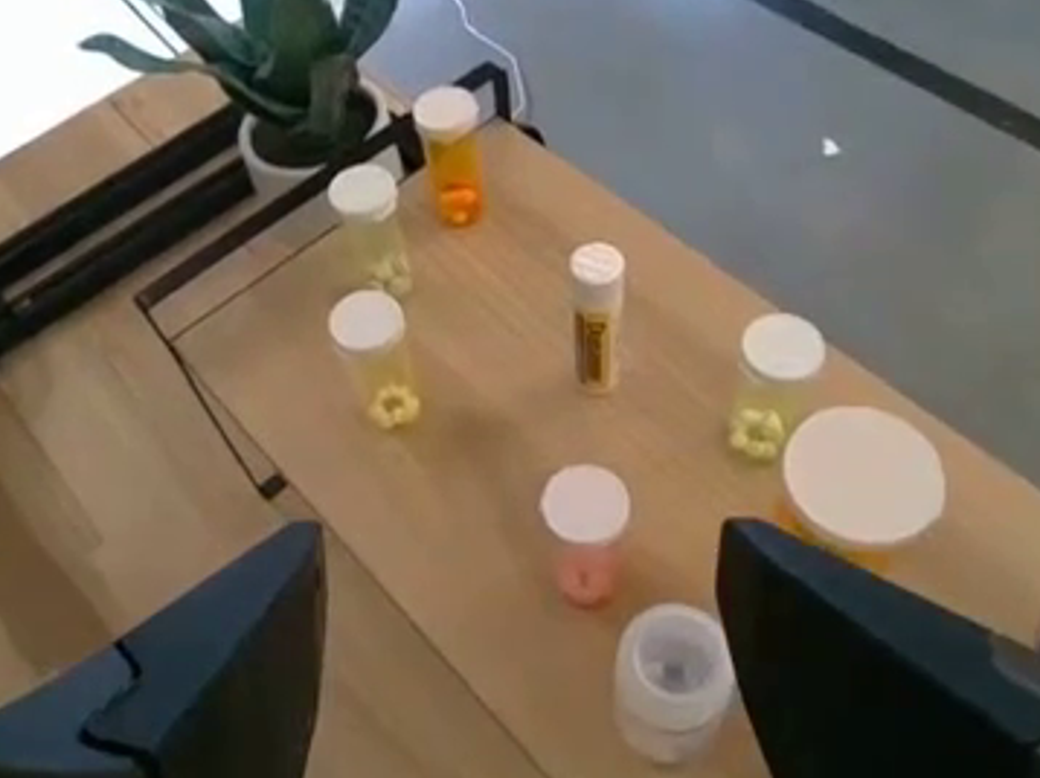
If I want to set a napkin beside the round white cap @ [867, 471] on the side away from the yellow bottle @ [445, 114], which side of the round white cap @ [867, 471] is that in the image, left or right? right
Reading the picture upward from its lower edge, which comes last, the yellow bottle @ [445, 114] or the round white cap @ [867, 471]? the yellow bottle
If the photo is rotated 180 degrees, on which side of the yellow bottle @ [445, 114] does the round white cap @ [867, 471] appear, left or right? left
